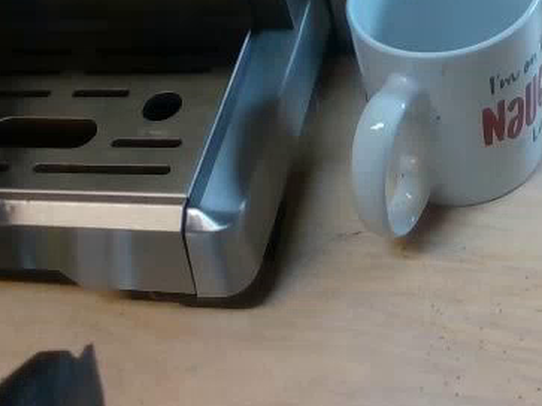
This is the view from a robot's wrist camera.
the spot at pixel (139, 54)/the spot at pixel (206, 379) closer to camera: spot at pixel (206, 379)
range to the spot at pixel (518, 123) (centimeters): 39
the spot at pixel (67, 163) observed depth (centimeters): 42
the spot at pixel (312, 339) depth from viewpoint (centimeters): 39
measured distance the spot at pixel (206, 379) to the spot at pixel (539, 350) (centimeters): 14
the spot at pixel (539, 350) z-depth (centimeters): 36
